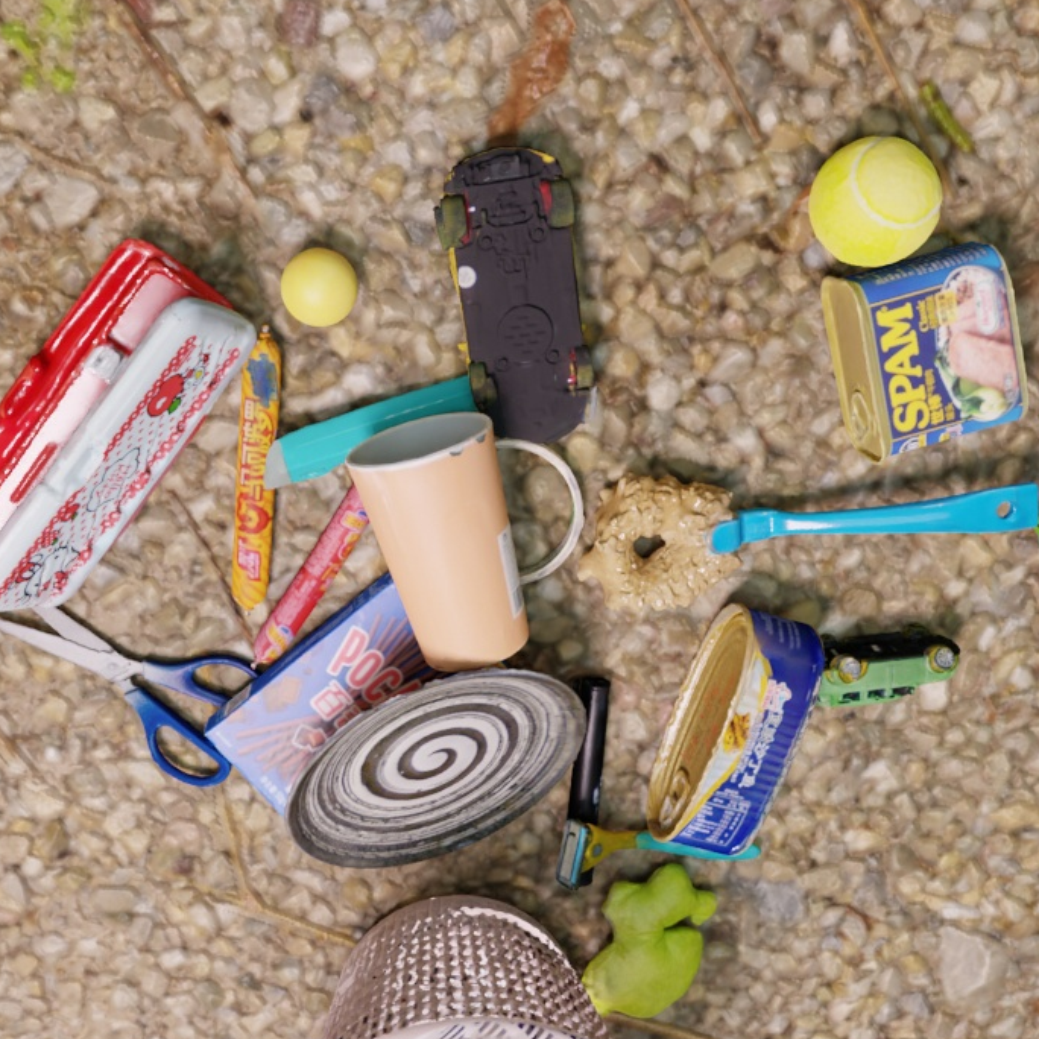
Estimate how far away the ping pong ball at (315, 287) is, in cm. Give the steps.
Edges: (319, 246), (319, 327)
Actual size ≈ 4.2 cm
Apparent size = 327 - 246 = 81 px
Focal length ≈ 1390 px
Distance = focal length × actual size / apparent size = 1390 × 4.2 / 81 = 72.1 cm
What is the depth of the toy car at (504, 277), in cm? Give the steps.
Edges: (497, 147), (531, 441)
Actual size ≈ 15.5 cm
Apparent size = √((531 - 497)² + (441 - 147)²) = 296 px
Distance = focal length × actual size / apparent size = 1390 × 15.5 / 296 = 72.8 cm
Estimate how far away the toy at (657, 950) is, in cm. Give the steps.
Edges: (673, 861), (628, 1016)
Actual size ≈ 9.9 cm
Apparent size = √((673 - 628)² + (1016 - 861)²) = 161 px
Distance = focal length × actual size / apparent size = 1390 × 9.9 / 161 = 85.5 cm
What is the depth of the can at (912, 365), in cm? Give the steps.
Edges: (834, 374), (1019, 330)
Actual size ≈ 10.2 cm
Apparent size = √((1019 - 834)² + (374 - 330)²) = 190 px
Distance = focal length × actual size / apparent size = 1390 × 10.2 / 190 = 74.6 cm
